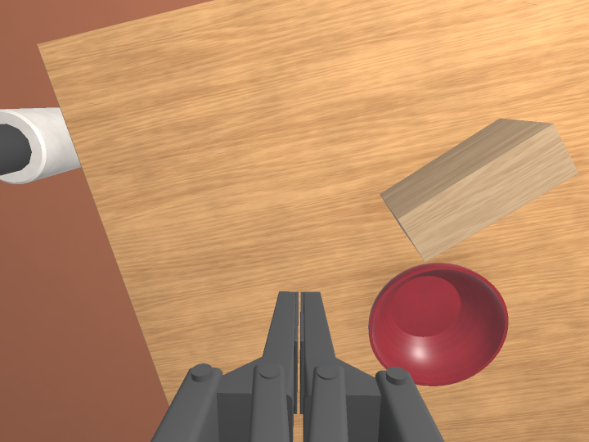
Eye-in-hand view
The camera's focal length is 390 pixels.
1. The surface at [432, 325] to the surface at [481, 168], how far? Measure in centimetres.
25.6 cm
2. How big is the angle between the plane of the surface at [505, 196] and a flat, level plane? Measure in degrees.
0 degrees
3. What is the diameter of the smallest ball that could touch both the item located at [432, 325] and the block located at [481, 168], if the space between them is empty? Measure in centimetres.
3.3 cm
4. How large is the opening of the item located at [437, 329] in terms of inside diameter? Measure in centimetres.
16.0 cm
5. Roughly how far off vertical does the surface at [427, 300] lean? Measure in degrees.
90 degrees
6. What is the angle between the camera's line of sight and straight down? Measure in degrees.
17 degrees
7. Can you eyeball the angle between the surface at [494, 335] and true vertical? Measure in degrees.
15 degrees
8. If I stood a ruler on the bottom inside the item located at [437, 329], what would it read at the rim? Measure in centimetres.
5.3 cm
